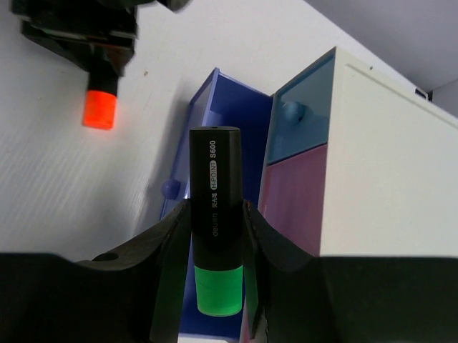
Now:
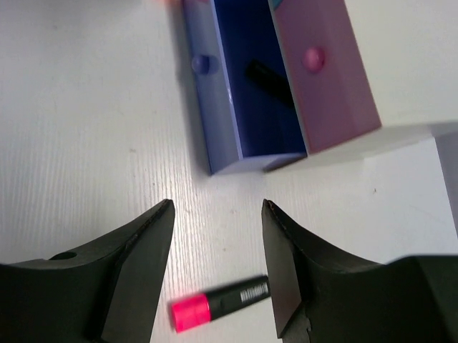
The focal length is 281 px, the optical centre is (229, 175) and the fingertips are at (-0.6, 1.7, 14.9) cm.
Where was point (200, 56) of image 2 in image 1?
[172, 180]
